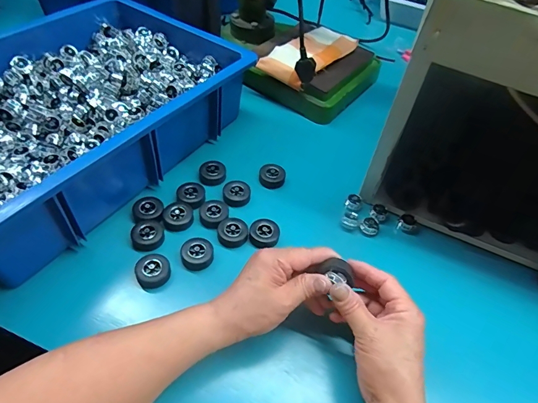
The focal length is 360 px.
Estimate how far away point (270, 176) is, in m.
0.51
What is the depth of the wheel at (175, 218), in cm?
45.7
